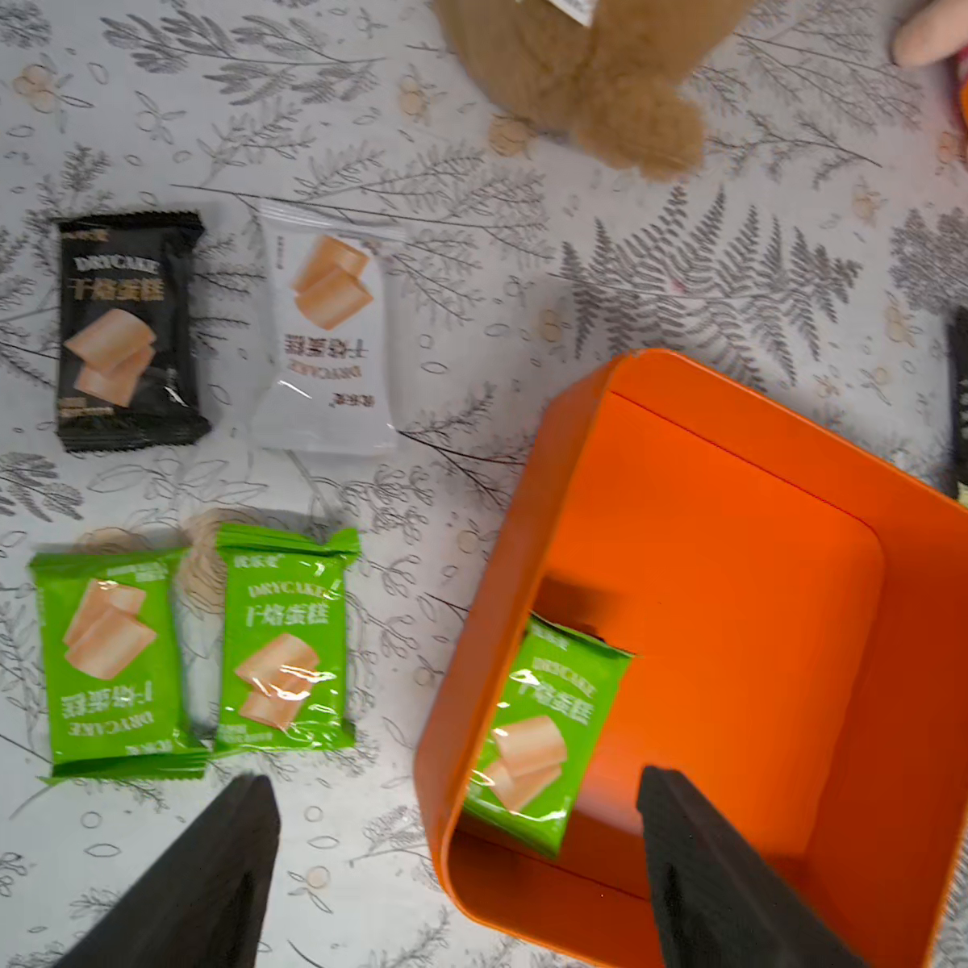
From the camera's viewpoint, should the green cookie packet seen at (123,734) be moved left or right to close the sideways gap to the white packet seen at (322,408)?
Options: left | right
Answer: right
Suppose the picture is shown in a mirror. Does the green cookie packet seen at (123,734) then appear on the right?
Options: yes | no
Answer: yes
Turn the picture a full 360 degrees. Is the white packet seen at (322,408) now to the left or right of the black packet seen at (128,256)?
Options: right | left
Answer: right
